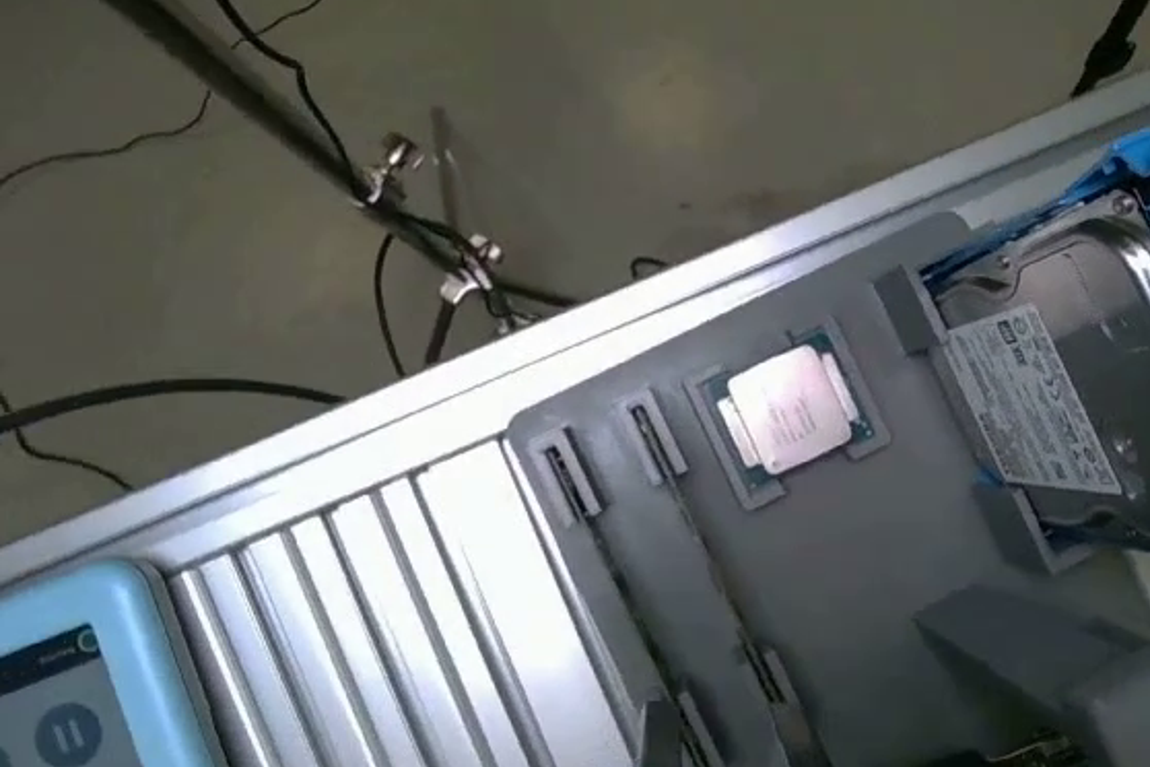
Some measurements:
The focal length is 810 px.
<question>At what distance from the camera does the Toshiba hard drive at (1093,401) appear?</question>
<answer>22.9 cm</answer>
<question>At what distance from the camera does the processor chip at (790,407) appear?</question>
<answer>31.6 cm</answer>
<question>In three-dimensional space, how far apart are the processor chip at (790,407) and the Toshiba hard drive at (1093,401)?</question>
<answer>11.3 cm</answer>
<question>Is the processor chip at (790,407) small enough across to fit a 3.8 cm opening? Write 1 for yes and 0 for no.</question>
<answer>0</answer>
